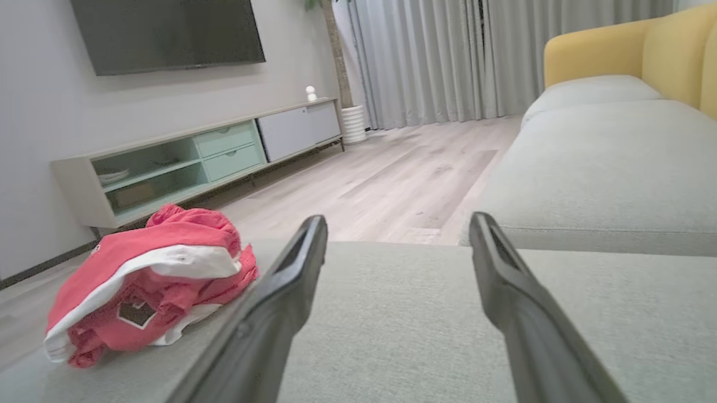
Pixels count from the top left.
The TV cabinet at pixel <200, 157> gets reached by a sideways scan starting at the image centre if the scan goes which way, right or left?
Left
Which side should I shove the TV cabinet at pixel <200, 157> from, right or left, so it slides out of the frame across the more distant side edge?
Left
